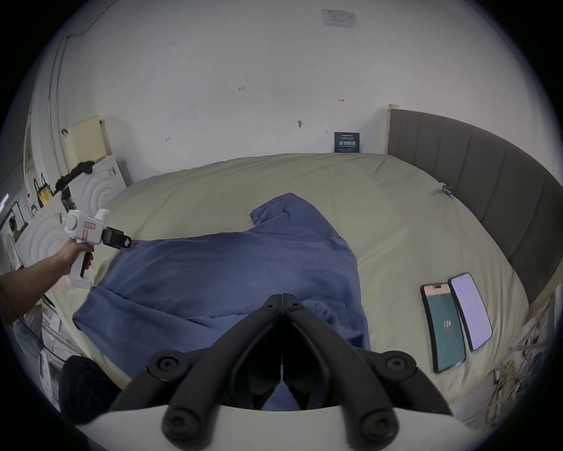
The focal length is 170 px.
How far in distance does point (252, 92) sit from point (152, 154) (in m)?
0.94

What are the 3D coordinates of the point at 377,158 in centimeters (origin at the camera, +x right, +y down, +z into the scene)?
(50.7, -35.1, 73.9)

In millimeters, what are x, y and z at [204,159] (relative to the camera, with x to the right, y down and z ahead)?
(-561, -480, 1072)

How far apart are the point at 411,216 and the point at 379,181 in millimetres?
218

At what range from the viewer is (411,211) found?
1.208 ft

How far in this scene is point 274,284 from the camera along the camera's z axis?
0.24 m

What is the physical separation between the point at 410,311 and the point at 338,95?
3.675 ft

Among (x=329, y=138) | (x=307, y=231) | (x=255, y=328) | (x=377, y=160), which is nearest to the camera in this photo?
(x=255, y=328)

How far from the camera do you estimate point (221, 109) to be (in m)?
0.86

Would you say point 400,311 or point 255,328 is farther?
point 400,311

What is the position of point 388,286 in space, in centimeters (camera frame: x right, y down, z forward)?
(18.6, 10.5, 23.9)

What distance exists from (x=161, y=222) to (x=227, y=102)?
0.86 m

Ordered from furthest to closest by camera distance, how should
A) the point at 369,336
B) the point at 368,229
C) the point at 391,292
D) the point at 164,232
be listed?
the point at 164,232
the point at 368,229
the point at 391,292
the point at 369,336

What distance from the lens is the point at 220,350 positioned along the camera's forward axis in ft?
0.17

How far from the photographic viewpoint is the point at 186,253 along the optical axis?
0.30 m

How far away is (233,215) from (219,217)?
41mm

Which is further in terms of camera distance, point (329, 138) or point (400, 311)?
point (329, 138)

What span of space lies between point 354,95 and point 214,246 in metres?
1.14

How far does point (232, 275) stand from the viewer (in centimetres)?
25.2

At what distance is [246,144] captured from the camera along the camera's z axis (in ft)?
3.31

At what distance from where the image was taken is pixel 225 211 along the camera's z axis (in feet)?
1.53

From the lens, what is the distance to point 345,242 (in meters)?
0.30

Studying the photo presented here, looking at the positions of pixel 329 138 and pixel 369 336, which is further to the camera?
pixel 329 138
